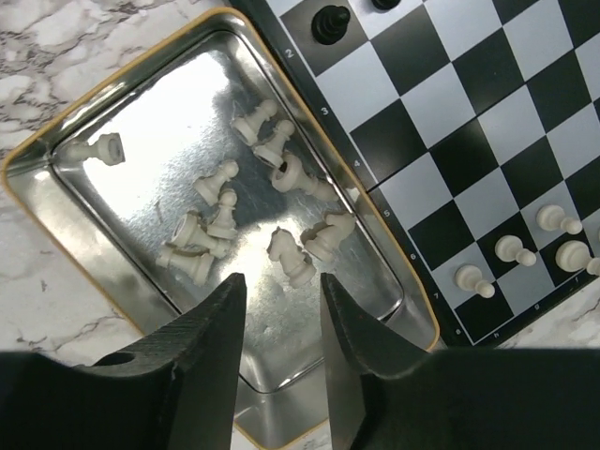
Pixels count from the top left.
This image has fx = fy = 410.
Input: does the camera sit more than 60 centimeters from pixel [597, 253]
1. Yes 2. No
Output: 2.
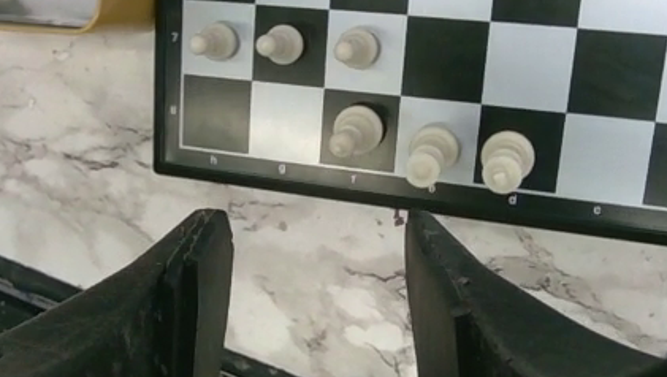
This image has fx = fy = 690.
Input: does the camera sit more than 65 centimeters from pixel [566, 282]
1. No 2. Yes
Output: 1.
